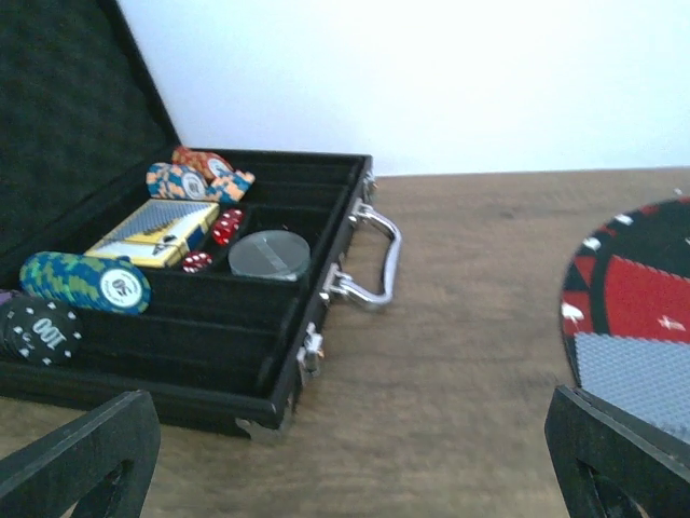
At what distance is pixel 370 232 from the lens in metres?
0.363

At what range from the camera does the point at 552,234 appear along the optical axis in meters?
0.354

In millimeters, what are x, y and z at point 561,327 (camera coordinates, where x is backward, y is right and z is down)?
(-264, 133, 41)

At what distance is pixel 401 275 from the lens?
314 mm

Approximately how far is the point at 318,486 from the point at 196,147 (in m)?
0.383

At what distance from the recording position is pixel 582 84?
42.4 centimetres

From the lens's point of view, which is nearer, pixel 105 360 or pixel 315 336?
pixel 315 336

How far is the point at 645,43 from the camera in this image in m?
0.402

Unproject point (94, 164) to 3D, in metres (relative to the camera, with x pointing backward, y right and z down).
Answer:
(-0.352, -0.215, -0.083)

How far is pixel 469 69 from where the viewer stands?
41.3 cm

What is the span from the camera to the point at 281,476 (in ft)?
0.634

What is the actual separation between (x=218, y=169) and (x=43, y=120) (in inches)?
5.65

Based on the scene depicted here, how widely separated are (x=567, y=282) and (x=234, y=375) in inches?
9.14

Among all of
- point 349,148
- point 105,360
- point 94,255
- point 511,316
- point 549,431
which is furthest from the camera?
point 349,148

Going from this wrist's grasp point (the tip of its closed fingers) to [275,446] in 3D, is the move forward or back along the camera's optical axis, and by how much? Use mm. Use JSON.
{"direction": "forward", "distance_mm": 111}

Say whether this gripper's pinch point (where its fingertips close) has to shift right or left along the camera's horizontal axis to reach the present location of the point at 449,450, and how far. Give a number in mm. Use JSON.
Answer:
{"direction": "right", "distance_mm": 47}

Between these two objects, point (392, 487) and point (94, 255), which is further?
point (94, 255)

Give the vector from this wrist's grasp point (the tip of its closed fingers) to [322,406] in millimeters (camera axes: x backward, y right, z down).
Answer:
(-129, -15, 41)

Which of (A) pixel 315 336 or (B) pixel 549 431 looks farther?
(A) pixel 315 336

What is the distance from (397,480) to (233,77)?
384mm

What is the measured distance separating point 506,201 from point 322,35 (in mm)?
233

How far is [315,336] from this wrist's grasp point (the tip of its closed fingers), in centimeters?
13.0

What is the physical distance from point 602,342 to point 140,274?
295 mm

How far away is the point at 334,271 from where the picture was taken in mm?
271

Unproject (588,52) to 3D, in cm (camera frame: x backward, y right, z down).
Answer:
(-40.5, 23.2, -20.4)

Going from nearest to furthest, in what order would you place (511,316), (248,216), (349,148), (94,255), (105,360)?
(105,360) < (511,316) < (94,255) < (248,216) < (349,148)

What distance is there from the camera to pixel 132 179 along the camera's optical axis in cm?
38.2
